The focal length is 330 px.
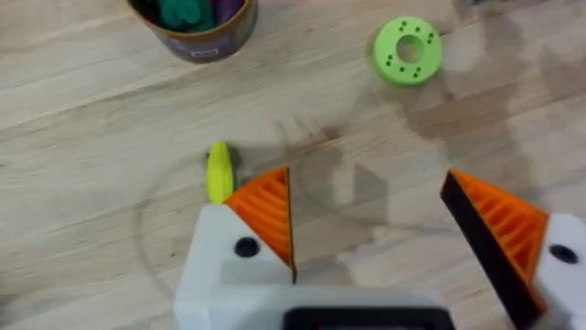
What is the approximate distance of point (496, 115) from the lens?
1.478 ft

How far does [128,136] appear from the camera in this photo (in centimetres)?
42.0

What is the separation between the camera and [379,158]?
17.25 inches

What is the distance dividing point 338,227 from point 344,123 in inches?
5.37

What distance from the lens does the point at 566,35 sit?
1.518 feet

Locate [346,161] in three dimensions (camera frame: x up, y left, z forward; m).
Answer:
(0.009, -0.073, 0.435)

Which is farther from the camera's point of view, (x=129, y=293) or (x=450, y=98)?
(x=450, y=98)

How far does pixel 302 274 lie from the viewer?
1.401 ft

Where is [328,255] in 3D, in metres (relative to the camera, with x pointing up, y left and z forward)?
(-0.112, -0.049, 0.429)

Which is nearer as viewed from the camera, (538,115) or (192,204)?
(192,204)

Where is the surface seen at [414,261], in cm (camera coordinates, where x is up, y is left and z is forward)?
(-12.2, -16.2, 43.6)

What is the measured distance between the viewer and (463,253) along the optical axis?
441 mm

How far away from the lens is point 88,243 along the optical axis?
412 millimetres

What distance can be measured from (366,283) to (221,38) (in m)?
0.344

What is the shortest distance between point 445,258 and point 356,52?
295mm

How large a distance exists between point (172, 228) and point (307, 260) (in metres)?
0.175

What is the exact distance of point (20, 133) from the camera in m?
0.412

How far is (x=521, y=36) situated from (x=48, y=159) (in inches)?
25.27

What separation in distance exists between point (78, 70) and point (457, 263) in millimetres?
547

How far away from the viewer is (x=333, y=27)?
1.453ft
